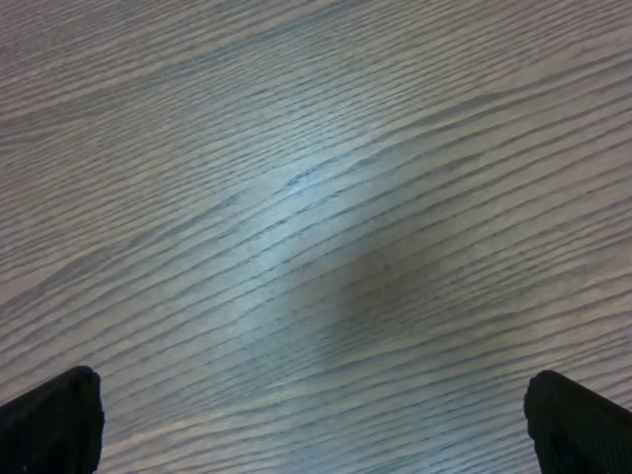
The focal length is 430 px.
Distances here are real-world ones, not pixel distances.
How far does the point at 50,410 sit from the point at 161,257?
20.0cm

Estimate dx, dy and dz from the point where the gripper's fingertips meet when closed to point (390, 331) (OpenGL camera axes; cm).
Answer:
(4.4, -2.3, -16.8)

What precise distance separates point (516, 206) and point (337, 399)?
162 mm

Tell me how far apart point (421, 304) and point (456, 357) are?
0.04 meters

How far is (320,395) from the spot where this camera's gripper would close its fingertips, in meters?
0.18

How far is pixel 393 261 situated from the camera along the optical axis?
261mm

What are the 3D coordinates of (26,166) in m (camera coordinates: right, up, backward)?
(-0.185, 0.045, -0.275)

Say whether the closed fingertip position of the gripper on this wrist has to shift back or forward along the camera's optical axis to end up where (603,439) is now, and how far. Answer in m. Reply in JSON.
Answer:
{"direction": "back", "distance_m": 0.025}

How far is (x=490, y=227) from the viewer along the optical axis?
25.7cm

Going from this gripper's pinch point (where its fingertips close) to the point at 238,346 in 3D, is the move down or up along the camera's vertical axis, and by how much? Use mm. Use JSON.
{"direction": "down", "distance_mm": 35}

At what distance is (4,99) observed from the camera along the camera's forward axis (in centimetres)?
27.5

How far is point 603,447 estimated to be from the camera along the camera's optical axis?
7.0cm

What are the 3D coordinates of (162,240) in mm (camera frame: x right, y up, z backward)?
(-96, -2, -271)

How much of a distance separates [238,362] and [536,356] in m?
0.18

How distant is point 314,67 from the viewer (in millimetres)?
261

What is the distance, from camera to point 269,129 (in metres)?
0.26

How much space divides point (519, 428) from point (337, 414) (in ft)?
0.37

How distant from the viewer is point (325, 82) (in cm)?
26.0

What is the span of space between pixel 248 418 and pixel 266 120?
187 millimetres

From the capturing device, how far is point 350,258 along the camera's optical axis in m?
0.26

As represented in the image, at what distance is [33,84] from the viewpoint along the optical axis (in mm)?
273

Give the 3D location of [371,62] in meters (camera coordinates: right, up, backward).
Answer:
(0.034, 0.106, -0.258)
